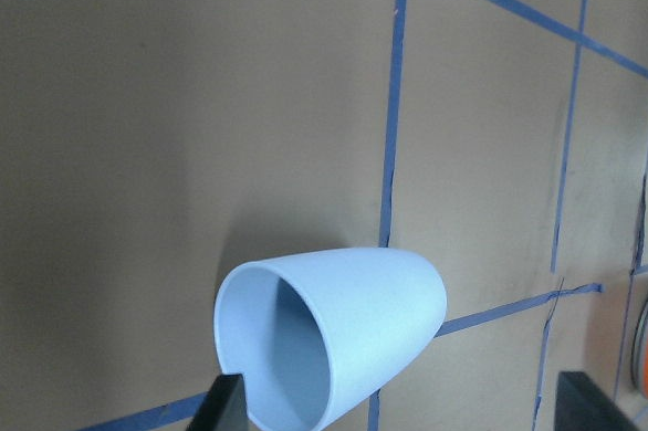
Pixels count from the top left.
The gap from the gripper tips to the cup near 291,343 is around 4.4 inches.
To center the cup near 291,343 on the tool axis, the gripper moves 2.0 inches to the left and 1.0 inches down.
